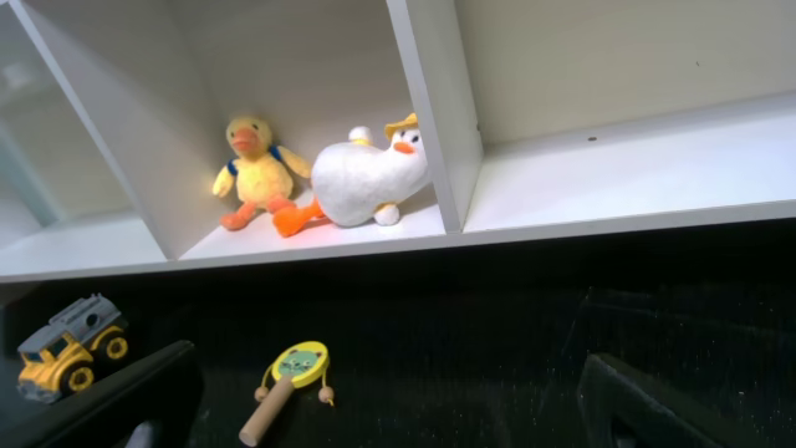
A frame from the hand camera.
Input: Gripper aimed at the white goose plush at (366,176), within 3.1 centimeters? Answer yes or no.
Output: no
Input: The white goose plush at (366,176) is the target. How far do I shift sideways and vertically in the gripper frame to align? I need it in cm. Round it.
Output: 3 centimeters left, then 5 centimeters down
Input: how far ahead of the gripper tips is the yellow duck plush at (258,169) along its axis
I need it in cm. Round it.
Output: approximately 37 centimeters
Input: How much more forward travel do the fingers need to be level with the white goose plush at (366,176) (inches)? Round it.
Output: approximately 10 inches
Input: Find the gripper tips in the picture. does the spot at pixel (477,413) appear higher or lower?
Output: lower
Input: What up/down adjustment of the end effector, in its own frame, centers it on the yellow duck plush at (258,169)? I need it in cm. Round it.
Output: 9 centimeters down
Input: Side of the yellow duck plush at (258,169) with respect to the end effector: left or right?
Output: left
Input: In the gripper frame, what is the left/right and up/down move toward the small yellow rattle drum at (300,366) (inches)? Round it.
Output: 3 inches left, then 8 inches down
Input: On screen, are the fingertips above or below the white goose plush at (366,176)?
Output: below
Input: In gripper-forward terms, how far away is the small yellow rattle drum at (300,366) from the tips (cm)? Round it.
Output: approximately 17 centimeters
